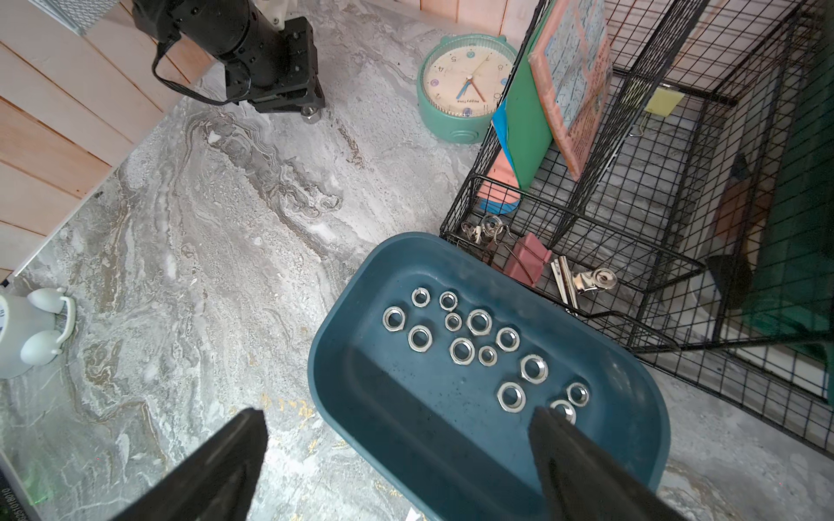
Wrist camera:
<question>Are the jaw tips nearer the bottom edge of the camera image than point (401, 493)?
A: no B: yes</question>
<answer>A</answer>
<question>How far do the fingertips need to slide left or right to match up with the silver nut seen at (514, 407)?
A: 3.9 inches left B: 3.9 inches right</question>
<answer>B</answer>
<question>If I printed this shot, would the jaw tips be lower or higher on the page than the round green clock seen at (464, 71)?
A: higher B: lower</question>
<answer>B</answer>
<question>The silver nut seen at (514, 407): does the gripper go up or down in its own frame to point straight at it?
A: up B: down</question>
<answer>B</answer>
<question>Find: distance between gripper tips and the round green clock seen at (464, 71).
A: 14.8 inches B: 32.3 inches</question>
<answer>A</answer>
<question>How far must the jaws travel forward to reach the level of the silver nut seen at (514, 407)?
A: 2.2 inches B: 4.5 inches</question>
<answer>B</answer>
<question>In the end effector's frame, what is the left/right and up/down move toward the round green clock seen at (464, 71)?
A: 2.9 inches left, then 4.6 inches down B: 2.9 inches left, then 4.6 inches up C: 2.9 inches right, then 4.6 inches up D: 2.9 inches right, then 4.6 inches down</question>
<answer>C</answer>
